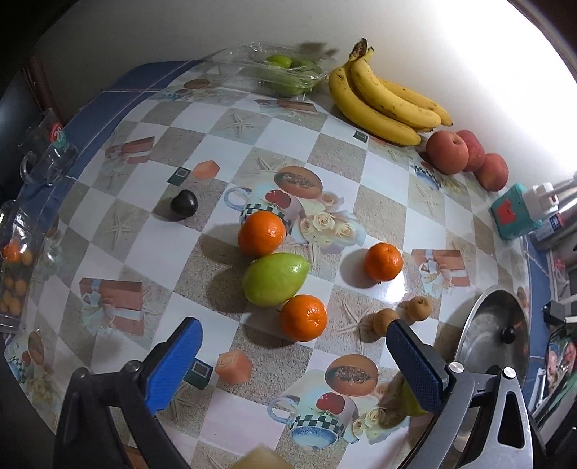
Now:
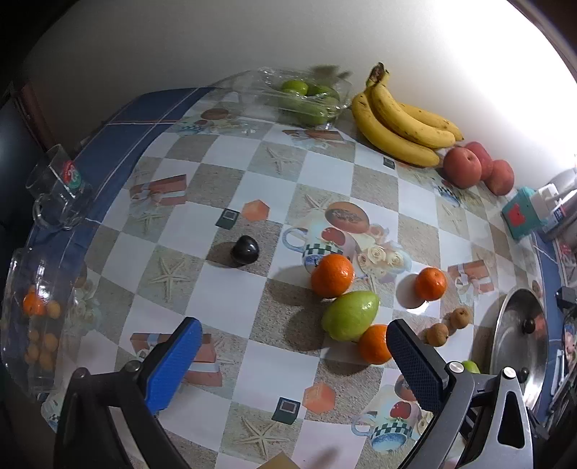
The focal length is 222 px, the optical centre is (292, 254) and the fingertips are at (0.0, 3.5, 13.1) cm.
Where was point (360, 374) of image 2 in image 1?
[283, 350]
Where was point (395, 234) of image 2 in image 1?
[350, 205]
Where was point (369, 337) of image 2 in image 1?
[290, 307]
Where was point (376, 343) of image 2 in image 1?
[296, 314]
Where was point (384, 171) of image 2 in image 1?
[353, 143]
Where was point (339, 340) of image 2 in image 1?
[257, 304]
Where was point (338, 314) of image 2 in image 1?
[254, 273]
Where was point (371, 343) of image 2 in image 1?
[291, 313]
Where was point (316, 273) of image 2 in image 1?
[242, 229]
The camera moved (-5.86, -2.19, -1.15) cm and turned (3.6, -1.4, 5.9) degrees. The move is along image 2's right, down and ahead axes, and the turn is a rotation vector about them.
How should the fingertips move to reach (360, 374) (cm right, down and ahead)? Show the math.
Same point in image 1: (283, 350)
Lens distortion: too large to triangulate
Estimated depth ≈ 18.0 cm
Right of the camera ≈ 6.4 cm
Down from the camera ≈ 11.3 cm
From the fingertips = (right, down, depth) - fingertips = (6.4, 11.3, 18.0) - (0.0, 3.5, 13.1) = (6.4, 7.8, 4.9) cm
Would the fingertips close on that exact spot? no
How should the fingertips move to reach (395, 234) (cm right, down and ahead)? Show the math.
Same point in image 1: (350, 205)
Lens distortion: too large to triangulate
Estimated depth ≈ 24.4 cm
Right of the camera ≈ 12.2 cm
Down from the camera ≈ -2.3 cm
From the fingertips = (right, down, depth) - fingertips = (12.2, -2.3, 24.4) - (0.0, 3.5, 13.1) = (12.2, -5.8, 11.3) cm
Would the fingertips close on that exact spot? no
